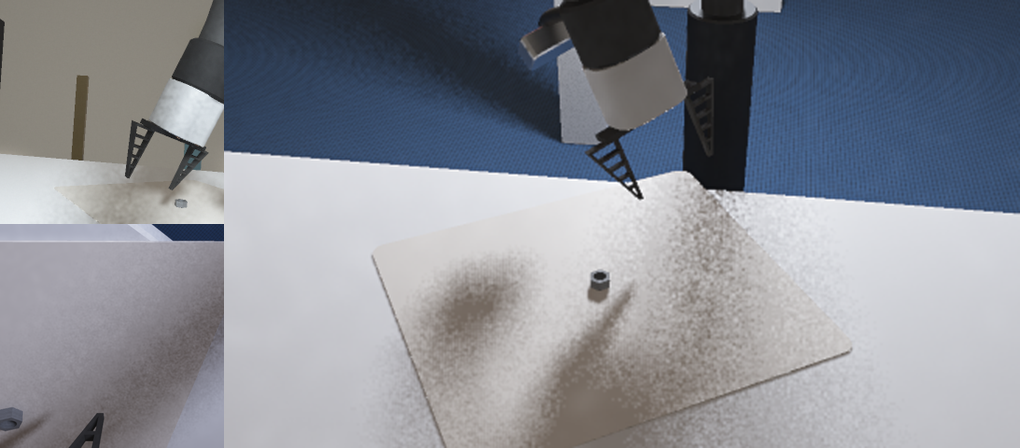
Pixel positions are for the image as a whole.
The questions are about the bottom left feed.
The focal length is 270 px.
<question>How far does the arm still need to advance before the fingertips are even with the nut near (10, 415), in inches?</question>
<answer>0.9 inches</answer>
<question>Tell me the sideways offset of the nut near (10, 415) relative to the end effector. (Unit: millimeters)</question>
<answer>left: 105 millimeters</answer>
